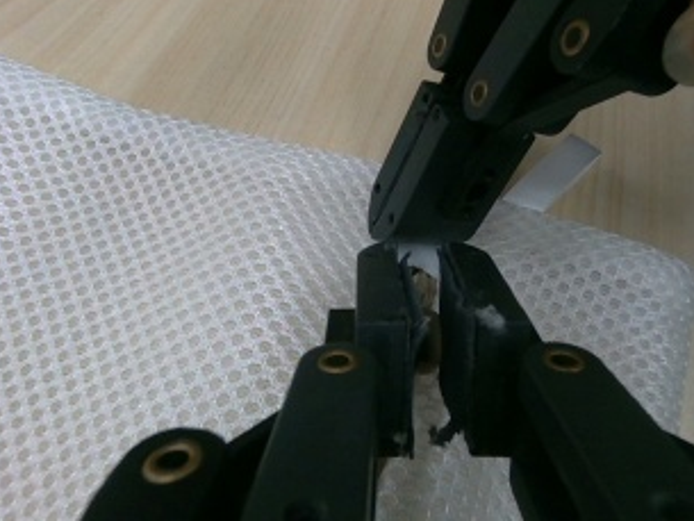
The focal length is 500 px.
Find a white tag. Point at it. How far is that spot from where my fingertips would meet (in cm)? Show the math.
Where the fingertips would meet: pixel (422, 280), depth: about 11.4 cm
White tag: pixel (560, 174), depth: about 13.2 cm
Ahead = object depth - fingertip depth = 13.2 - 11.4 = 1.8 cm
Right of the fingertips: about 3.9 cm
Down from the fingertips: about -2.7 cm
Total distance = sqrt(ahead^2 + right^2 + down^2) = sqrt(1.8^2 + 3.9^2 + (-2.7)^2) = 5.1 cm
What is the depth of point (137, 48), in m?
0.164
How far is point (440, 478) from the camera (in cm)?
10.2
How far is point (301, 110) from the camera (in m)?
0.157
